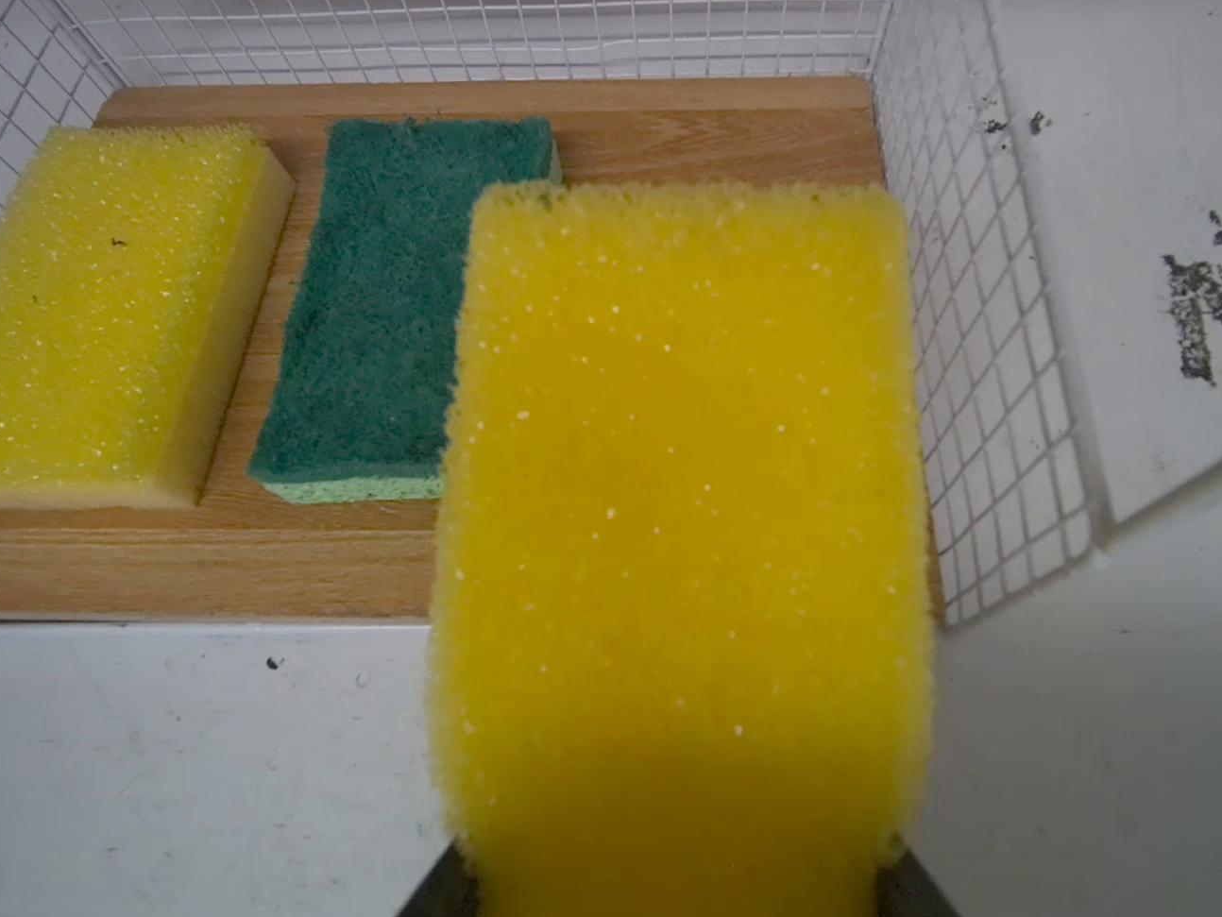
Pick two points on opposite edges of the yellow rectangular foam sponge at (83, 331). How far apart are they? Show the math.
True size ≈ 11.7 cm
Endpoints: (30, 507), (146, 129)
Apparent size = √((146 − 30)² + (507 − 129)²) = 395 px
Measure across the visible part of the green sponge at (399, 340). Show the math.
True size ≈ 11.7 cm
Endpoints: (360, 500), (453, 121)
Apparent size = √((453 − 360)² + (500 − 121)²) = 390 px
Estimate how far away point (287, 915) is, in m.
0.154
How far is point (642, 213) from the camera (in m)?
0.096
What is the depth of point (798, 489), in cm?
8.6
